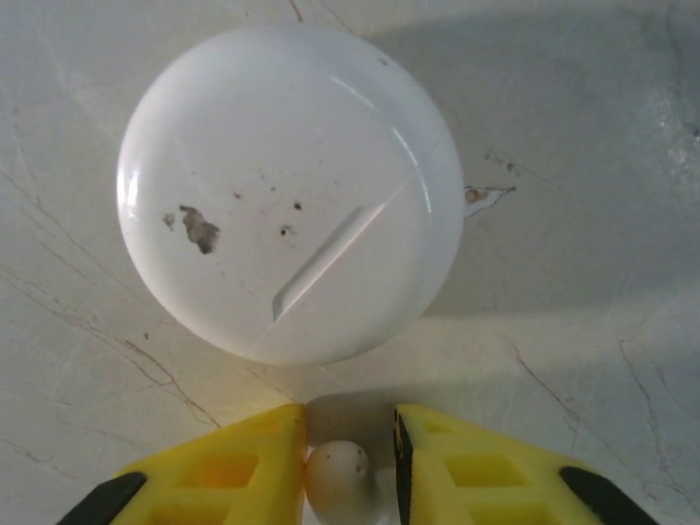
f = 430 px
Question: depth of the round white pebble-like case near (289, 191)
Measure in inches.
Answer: It's about 2 inches away.

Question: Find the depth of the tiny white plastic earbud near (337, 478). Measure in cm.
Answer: 8 centimeters.

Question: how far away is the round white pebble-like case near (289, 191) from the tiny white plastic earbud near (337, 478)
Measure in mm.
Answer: About 61 millimeters apart.

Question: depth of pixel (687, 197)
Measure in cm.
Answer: The depth is 7 centimeters.

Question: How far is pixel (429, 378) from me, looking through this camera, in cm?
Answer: Approximately 9 centimeters.

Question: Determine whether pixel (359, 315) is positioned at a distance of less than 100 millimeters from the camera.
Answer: Yep

